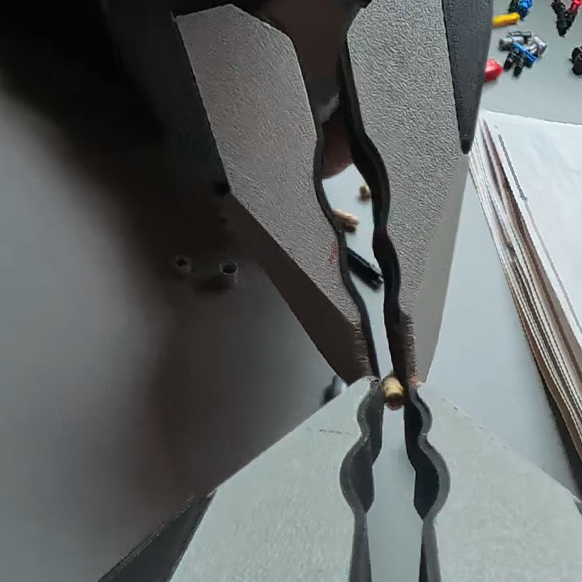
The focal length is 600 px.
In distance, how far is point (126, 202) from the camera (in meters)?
0.273

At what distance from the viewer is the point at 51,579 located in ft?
0.568

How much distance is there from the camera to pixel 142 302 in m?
0.241

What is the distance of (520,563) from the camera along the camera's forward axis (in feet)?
0.240

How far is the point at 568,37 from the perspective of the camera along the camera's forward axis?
0.418 m

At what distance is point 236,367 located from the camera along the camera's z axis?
22.7 cm

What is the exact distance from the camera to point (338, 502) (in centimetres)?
9.0

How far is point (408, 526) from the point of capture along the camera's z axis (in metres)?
0.192
